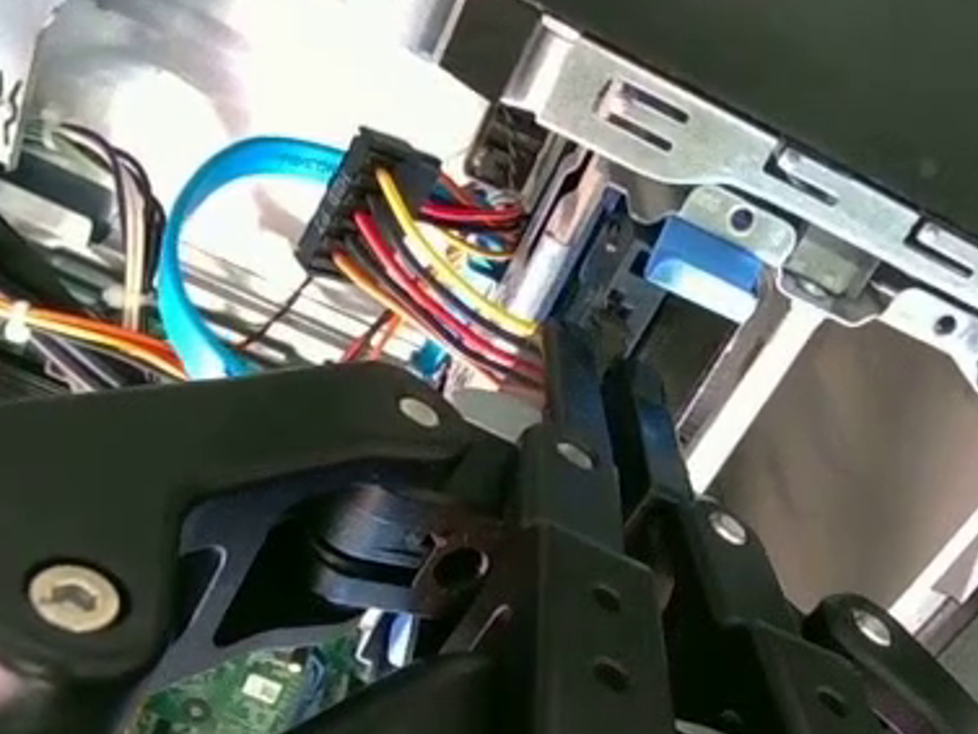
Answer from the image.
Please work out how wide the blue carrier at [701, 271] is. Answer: Looks like 1.0 cm.
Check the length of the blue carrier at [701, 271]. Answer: It measures roughly 1.7 cm.
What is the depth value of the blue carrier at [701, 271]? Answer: It's roughly 14.8 cm from the lens.
